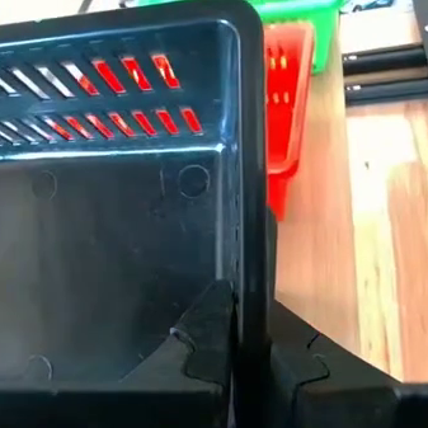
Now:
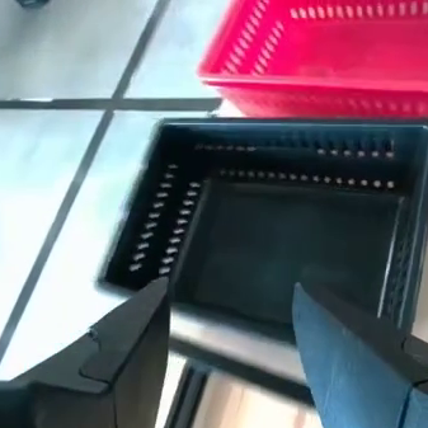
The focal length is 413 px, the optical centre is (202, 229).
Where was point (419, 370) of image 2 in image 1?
on the gripper
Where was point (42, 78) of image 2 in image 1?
out of view
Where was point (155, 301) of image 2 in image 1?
on the gripper
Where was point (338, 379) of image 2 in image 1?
on the gripper
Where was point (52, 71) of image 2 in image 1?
out of view
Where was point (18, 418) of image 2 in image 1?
on the gripper
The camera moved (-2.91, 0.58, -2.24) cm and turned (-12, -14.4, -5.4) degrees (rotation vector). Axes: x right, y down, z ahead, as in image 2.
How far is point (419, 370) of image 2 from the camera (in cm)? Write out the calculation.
Match in image 1: it moves with the camera, so can't triangulate
Depth by eye ~ 6.2 cm
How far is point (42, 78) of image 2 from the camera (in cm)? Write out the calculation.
Match in image 1: out of view, so can't triangulate
Depth by eye ~ 238.8 cm
